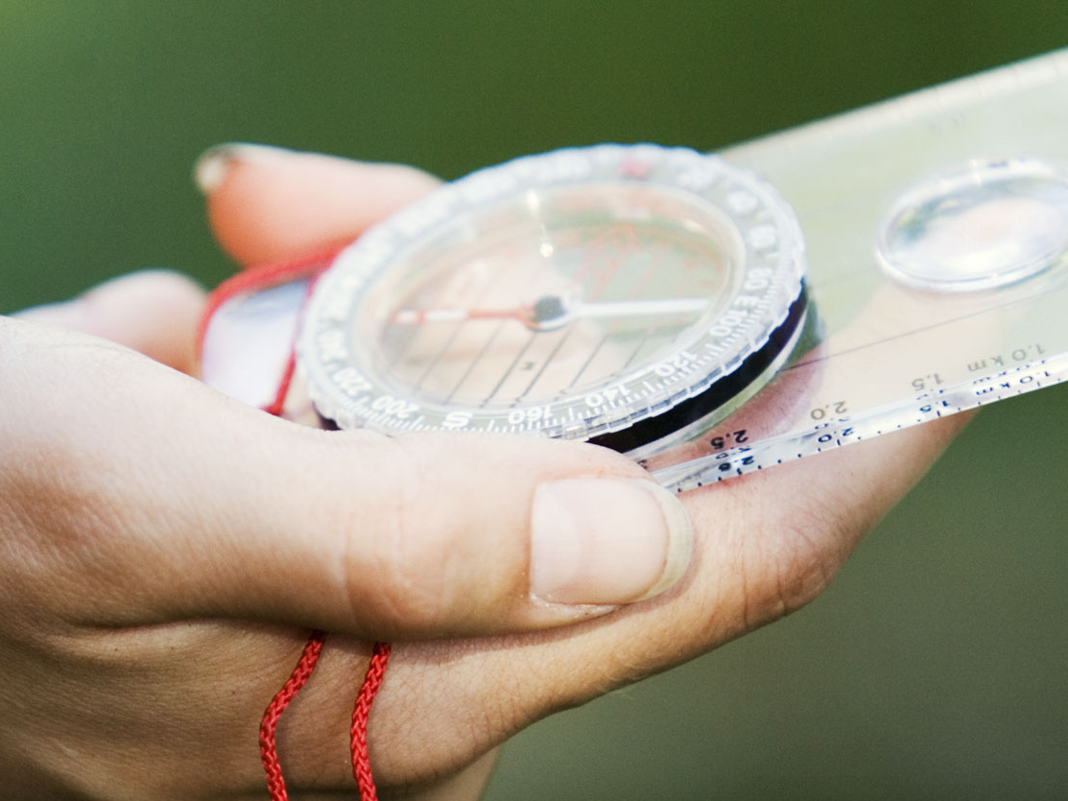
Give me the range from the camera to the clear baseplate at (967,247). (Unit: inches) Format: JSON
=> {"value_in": 8.9}
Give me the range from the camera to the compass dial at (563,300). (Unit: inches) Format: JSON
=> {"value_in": 9.3}
